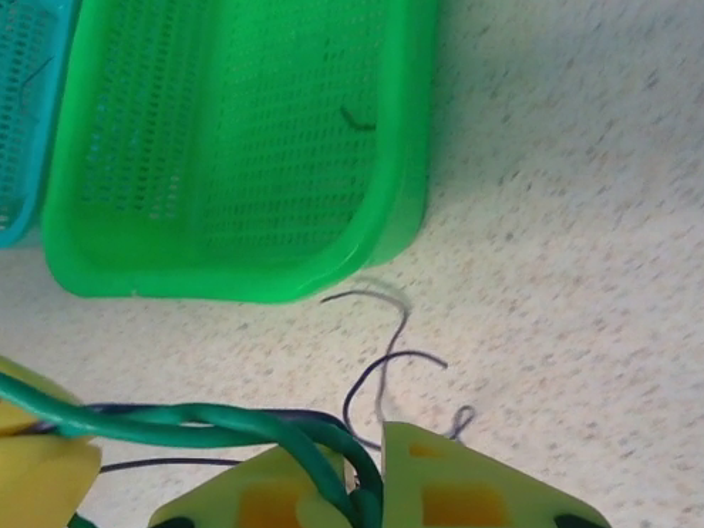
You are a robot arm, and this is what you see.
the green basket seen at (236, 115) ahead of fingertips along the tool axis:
14 in
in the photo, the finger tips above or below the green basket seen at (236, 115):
below
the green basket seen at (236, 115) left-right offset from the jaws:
left by 4 in
